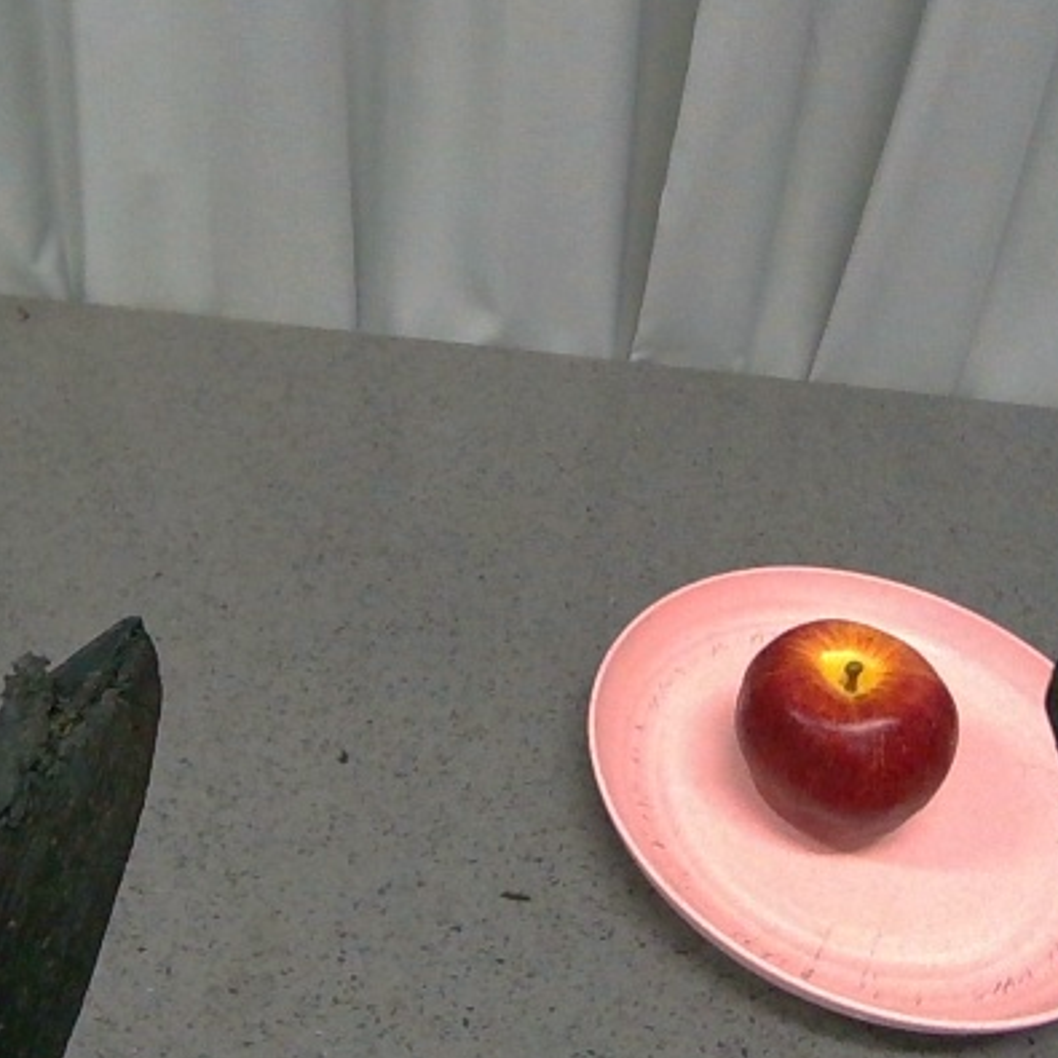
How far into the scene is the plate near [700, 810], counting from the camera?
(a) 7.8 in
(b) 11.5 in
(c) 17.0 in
c
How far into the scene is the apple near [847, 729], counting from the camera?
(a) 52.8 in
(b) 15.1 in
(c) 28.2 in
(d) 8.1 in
b
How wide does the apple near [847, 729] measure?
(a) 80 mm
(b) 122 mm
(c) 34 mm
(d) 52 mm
a
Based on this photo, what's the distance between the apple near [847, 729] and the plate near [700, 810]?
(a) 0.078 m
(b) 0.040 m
a
